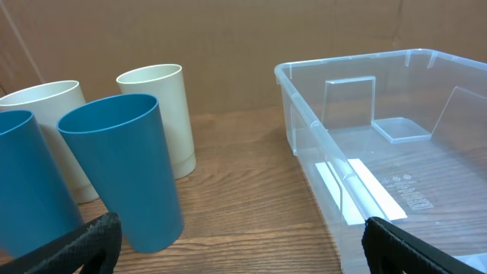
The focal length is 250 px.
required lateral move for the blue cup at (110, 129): Left
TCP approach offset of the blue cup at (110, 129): 4.4 inches
